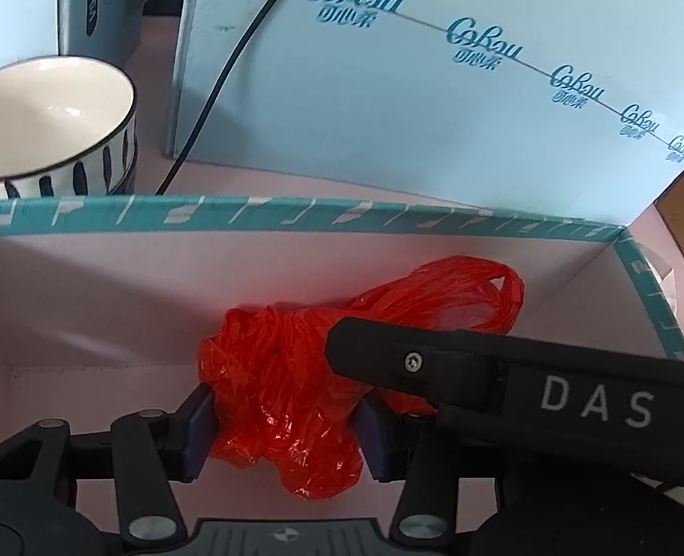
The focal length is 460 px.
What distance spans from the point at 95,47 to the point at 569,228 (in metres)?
0.295

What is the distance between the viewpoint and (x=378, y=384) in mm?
108

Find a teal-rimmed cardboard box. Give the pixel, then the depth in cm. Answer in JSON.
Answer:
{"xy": [227, 215], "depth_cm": 13.1}

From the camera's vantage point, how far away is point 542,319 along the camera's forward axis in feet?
0.910

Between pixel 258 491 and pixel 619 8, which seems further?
pixel 619 8

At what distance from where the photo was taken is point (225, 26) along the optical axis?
21.3 centimetres

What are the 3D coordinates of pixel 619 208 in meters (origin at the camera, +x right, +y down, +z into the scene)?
(0.280, -0.069, 0.399)

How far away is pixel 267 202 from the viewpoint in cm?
13.2

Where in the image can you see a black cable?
(264,15)

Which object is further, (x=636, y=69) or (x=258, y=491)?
(x=636, y=69)

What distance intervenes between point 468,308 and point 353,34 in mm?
165

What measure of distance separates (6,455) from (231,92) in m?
0.231

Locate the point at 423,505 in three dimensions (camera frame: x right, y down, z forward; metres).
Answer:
(0.014, 0.037, 0.068)

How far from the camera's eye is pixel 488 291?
0.158 meters

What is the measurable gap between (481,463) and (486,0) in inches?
9.43

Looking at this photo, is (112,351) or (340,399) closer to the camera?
(340,399)

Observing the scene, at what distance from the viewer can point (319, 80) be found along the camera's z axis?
252mm

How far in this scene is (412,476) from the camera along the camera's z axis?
79mm

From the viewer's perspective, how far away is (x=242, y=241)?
5.60 inches

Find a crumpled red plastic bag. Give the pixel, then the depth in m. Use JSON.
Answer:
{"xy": [289, 396], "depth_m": 0.147}
